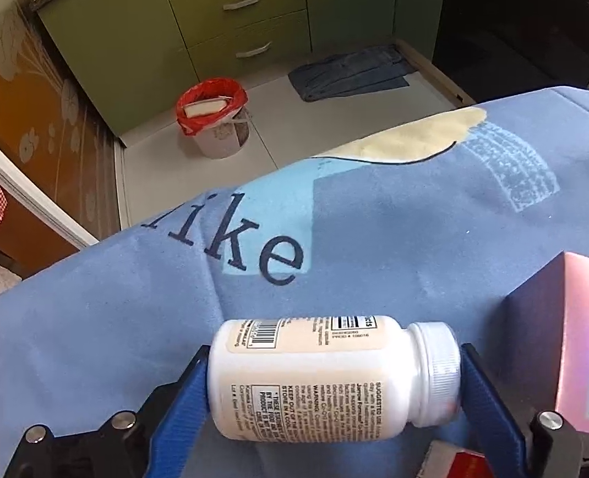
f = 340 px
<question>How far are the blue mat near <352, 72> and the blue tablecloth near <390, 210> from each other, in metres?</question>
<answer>About 1.354 m, straight-line.</answer>
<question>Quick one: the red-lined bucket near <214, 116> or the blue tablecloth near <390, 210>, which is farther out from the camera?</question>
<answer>That would be the red-lined bucket.</answer>
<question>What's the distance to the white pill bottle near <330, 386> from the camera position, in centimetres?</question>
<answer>Roughly 9.0 cm.</answer>
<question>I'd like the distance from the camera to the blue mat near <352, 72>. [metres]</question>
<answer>Roughly 1.292 m.</answer>
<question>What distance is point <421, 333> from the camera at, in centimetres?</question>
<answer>Point <421, 333> sits about 10.0 cm away.</answer>
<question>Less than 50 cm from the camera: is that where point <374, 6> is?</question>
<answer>No.</answer>
